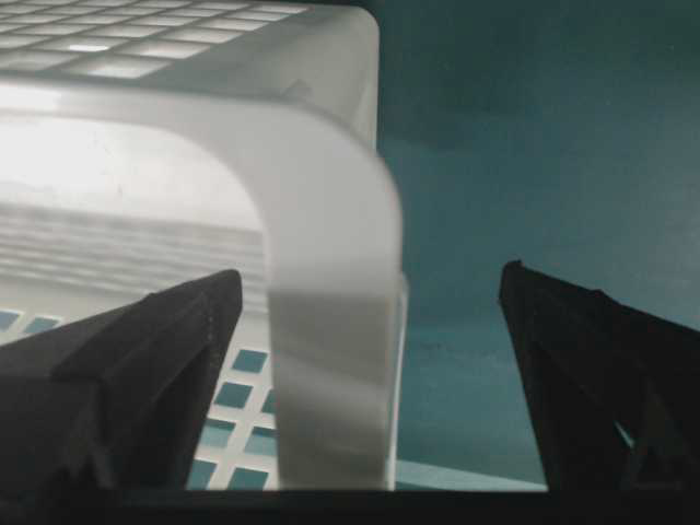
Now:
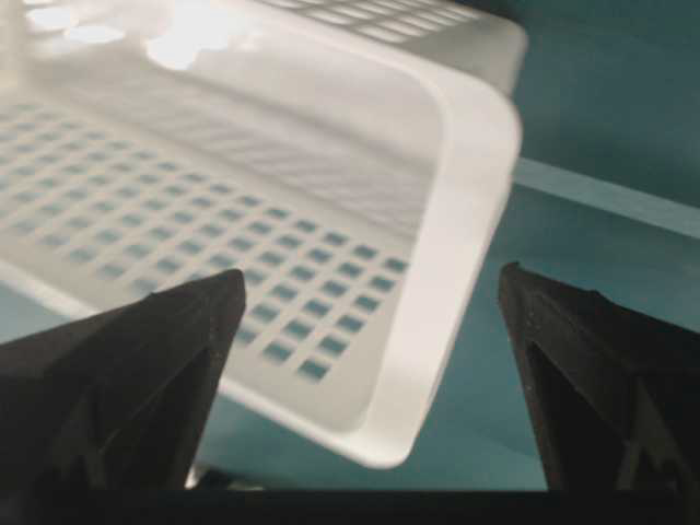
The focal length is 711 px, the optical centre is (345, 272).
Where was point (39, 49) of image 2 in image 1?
out of view
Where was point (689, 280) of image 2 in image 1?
out of view
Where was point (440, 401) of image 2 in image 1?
out of view
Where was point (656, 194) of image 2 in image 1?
[534, 472]
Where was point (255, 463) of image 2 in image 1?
out of view
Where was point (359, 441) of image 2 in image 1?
out of view
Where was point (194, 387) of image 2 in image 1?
on the gripper
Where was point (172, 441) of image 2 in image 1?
on the gripper
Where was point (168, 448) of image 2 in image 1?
on the gripper
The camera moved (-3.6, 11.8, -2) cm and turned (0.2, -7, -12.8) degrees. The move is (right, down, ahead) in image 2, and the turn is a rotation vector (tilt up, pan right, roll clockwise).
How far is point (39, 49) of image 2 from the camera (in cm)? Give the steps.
Same point in image 1: out of view, so can't triangulate
Depth ≈ 34.7 cm
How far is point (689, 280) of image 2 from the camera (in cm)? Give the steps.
Same point in image 1: out of view, so can't triangulate
Depth ≈ 27.6 cm
